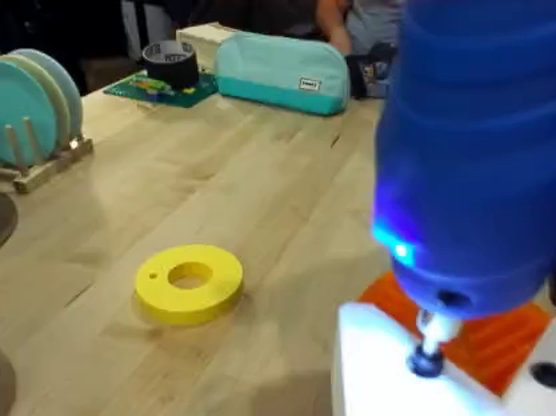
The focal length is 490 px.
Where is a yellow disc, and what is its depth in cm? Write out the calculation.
Position in the image: (188, 284)
Opposite edges: (135, 285), (242, 285)
Span in pixels = 242 - 135 = 107 px
Physical span ~ 8.7 cm
Depth = focal length * physical span / span in pixels = 490 * 8.7 / 107 = 39.8 cm
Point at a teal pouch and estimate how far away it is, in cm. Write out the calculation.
Position in the image: (286, 72)
Opposite edges: (216, 64), (349, 81)
Span in pixels = sqrt((349 - 216)**2 + (81 - 64)**2) = 134 px
Physical span ~ 22.3 cm
Depth = focal length * physical span / span in pixels = 490 * 22.3 / 134 = 81.5 cm
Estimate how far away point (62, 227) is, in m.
0.488
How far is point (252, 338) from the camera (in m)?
0.380
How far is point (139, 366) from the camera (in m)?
0.353
